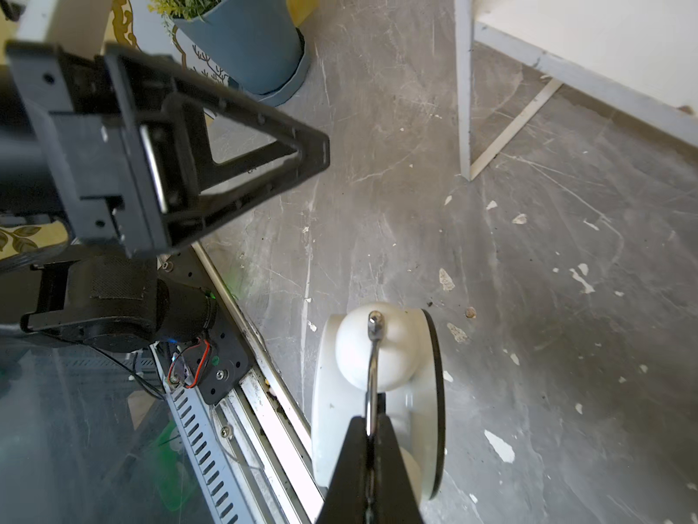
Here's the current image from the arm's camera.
Q: Give me the range from the camera to the spot at pixel 274,225.
(1) 20 cm
(2) 38 cm
(3) 74 cm
(4) 10 cm
A: (2) 38 cm
Q: Give me the range from the camera to the spot at pixel 252,292.
(1) 164 cm
(2) 37 cm
(3) 99 cm
(4) 60 cm
A: (2) 37 cm
Q: Give me the range from the camera to the spot at pixel 347,292.
(1) 16 cm
(2) 32 cm
(3) 65 cm
(4) 132 cm
A: (2) 32 cm
Q: Give me the range from the camera to the spot at pixel 656,256.
(1) 86 cm
(2) 12 cm
(3) 44 cm
(4) 23 cm
A: (4) 23 cm
